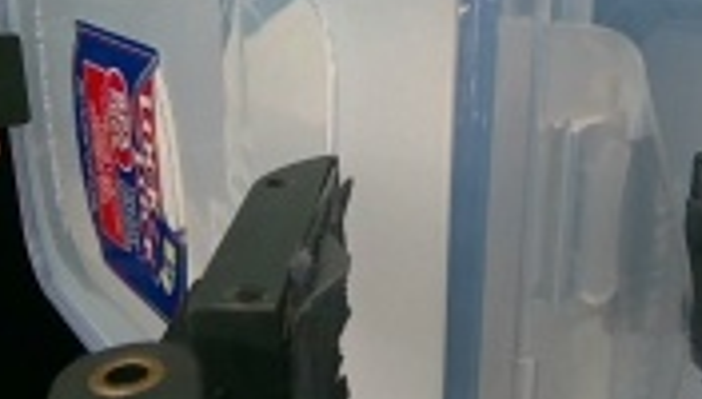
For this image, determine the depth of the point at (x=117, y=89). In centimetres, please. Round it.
About 21 cm
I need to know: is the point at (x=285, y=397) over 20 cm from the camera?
Nope
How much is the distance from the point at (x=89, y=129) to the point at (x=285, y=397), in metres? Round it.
About 0.18 m
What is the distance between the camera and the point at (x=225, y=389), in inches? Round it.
About 3 in
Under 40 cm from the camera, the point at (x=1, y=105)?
Yep
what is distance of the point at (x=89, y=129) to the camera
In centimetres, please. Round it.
About 24 cm
